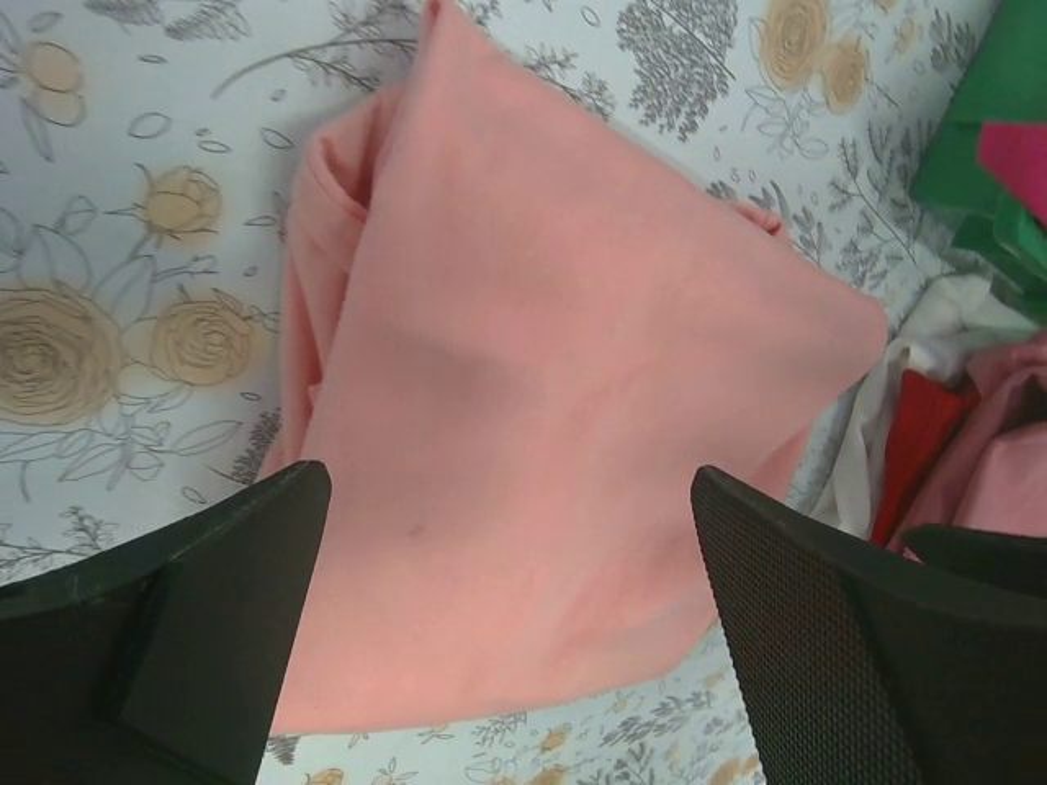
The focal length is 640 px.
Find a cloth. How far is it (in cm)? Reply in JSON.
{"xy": [535, 327], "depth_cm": 19.3}
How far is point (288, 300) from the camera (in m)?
0.185
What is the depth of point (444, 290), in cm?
17.5
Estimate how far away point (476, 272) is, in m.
0.178
